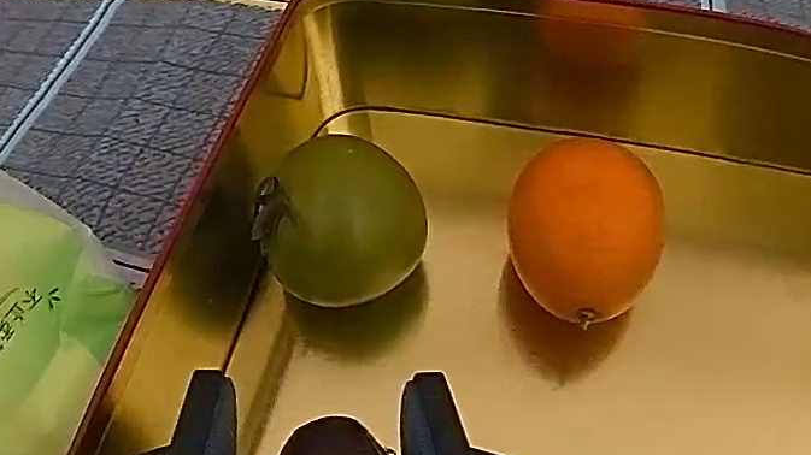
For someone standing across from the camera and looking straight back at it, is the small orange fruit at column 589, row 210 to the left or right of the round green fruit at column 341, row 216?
left
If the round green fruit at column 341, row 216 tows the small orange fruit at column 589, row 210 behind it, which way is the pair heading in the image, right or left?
left
